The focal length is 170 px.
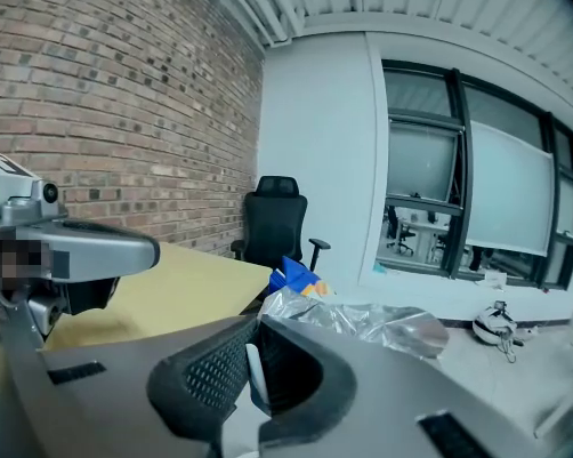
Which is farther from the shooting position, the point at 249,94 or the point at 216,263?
the point at 249,94

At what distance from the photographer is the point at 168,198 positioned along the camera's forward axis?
28.77 inches

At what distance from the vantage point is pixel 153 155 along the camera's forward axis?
60.9cm

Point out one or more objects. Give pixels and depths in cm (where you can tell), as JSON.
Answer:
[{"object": "wrapper", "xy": [379, 326]}, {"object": "black chair", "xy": [276, 223], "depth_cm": 139.7}]

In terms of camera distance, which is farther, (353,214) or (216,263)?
(353,214)

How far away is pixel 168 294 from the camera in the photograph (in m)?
0.324

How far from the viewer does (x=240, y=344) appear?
0.271 ft

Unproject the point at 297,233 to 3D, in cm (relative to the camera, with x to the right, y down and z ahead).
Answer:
(9.1, 3.8, 142.9)

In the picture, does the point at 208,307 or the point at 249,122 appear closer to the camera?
the point at 208,307

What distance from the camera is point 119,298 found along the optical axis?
257 millimetres

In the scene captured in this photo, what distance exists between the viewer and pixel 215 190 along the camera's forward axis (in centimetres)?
106.9

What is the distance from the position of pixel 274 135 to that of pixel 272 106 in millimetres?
304

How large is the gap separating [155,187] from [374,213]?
1.492m

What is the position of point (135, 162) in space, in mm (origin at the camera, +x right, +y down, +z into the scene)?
(-625, -286, 531)

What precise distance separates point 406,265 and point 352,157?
4.042 feet

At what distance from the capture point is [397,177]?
63.25 inches

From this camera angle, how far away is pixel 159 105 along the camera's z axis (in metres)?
0.565

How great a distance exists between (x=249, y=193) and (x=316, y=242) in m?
0.675
